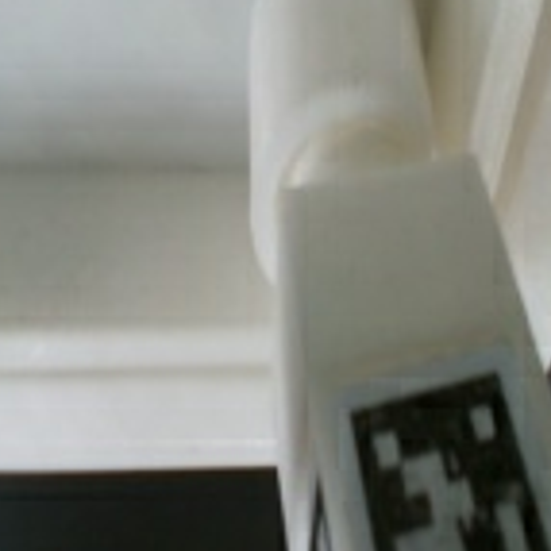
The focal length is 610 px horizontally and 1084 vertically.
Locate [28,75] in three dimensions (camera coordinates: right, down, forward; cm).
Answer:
(-4.7, -2.2, 12.1)

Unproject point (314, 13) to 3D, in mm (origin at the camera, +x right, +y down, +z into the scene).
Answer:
(6, -24, 99)

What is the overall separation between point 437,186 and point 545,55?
0.077ft

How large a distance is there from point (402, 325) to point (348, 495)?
0.050ft

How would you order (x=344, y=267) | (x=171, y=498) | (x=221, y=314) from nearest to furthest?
(x=344, y=267) < (x=221, y=314) < (x=171, y=498)

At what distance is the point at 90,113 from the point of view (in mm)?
125

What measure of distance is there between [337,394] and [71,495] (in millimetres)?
150

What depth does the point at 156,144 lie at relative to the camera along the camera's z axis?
0.417 feet

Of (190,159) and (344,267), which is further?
(190,159)

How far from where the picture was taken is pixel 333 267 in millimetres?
80

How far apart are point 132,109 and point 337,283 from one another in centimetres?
6.1

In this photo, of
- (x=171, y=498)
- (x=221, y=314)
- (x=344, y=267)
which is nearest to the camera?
(x=344, y=267)

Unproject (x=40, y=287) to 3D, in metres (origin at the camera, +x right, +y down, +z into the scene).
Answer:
(-0.044, 0.001, 0.117)

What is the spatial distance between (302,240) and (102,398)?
5.9 cm

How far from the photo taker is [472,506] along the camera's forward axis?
0.07 m

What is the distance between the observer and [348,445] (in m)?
0.07

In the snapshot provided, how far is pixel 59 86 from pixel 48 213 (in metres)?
0.01

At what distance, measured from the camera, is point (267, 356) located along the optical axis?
0.12m

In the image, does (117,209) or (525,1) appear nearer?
(525,1)

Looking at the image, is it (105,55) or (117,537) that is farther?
(117,537)

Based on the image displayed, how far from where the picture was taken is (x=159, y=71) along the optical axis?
0.12 m

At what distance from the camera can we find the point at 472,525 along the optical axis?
67 millimetres

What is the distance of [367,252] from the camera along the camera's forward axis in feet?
0.27
